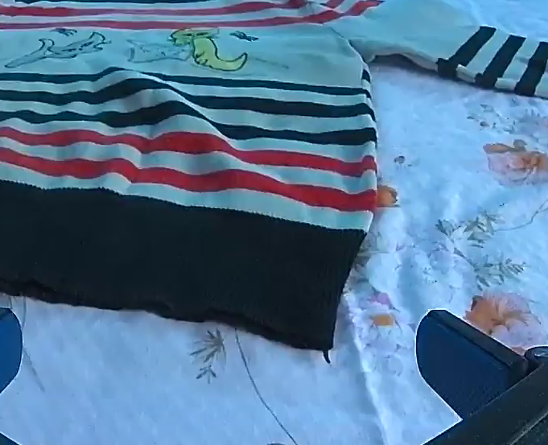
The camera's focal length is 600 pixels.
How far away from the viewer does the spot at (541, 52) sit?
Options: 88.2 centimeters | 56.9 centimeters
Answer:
56.9 centimeters
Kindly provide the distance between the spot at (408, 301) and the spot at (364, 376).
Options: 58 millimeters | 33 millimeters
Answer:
58 millimeters
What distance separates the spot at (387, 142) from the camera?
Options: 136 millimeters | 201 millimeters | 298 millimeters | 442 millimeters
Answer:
442 millimeters
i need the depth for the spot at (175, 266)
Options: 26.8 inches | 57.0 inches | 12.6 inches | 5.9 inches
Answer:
12.6 inches
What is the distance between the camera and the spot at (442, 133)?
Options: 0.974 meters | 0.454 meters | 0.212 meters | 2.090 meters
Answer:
0.454 meters
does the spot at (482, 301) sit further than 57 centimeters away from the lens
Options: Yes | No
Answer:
No
